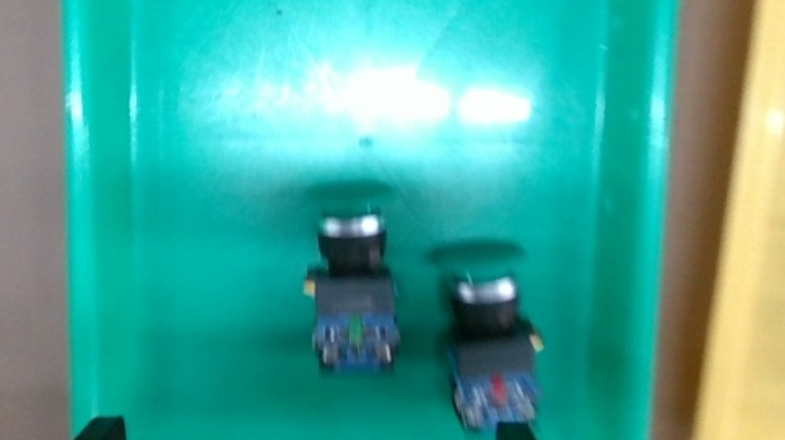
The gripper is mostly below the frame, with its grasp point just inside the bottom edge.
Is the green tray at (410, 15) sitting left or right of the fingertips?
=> right
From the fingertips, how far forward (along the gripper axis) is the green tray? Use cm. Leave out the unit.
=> 13.0
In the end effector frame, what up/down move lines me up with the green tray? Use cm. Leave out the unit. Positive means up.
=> 13.1
